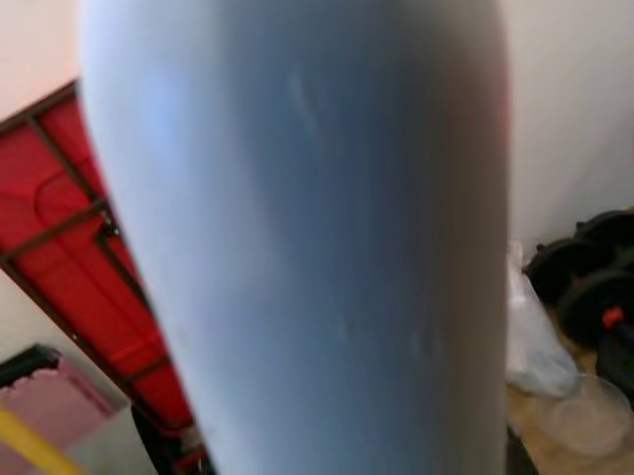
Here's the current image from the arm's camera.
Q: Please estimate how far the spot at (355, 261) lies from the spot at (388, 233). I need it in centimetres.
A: 1.2 centimetres
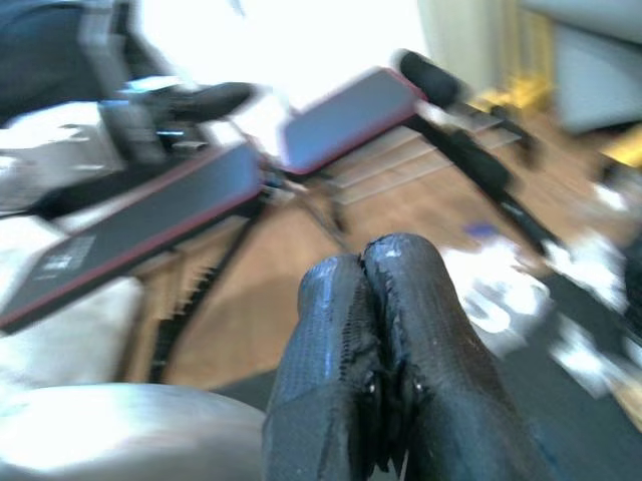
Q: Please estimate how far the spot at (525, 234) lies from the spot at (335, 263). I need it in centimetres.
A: 92.3 centimetres
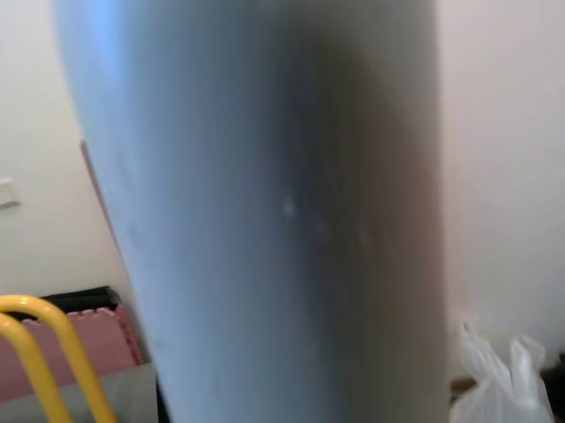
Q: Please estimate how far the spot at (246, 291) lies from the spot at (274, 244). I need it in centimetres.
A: 1.9 centimetres
